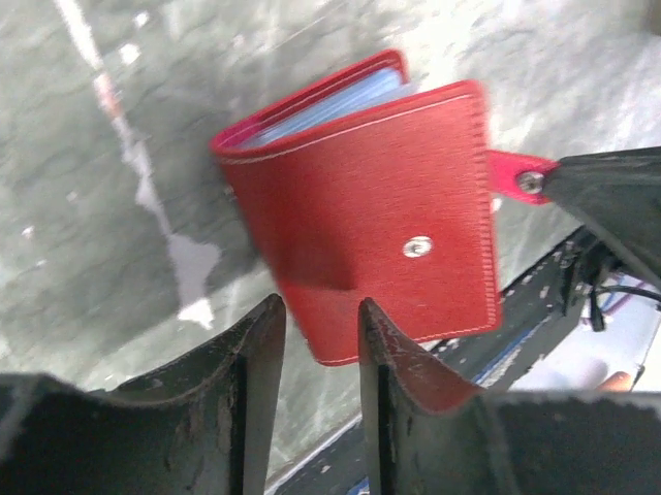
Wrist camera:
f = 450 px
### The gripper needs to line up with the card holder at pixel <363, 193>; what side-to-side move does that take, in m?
0.013 metres right

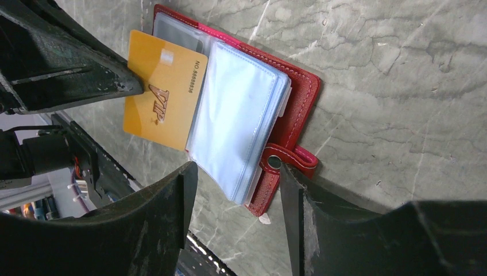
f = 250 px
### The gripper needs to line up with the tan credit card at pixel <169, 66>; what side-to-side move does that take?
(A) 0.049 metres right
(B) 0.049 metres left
(B)

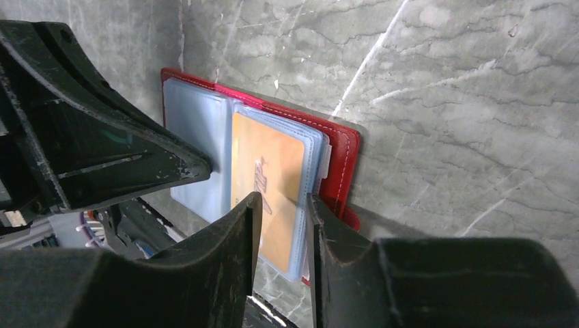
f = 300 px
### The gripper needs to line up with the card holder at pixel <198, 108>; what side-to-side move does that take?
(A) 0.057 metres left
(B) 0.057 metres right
(A)

